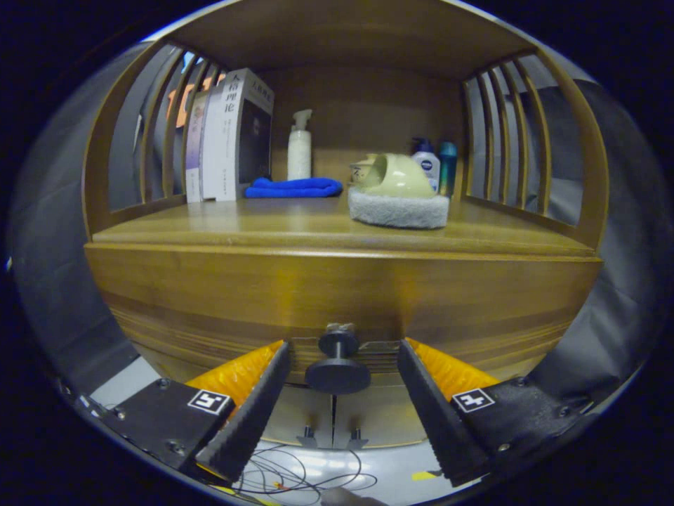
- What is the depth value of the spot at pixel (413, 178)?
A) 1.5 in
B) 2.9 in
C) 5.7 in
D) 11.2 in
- C)
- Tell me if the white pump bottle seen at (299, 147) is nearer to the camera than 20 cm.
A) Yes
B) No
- B)
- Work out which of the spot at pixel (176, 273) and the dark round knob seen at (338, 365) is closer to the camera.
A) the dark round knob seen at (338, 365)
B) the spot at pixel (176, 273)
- A)
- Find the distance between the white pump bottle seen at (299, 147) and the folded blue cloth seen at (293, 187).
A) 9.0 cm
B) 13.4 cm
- B)
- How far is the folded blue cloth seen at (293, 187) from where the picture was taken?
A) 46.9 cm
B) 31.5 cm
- B)
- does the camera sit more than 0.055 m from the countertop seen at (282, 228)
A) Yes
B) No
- A)
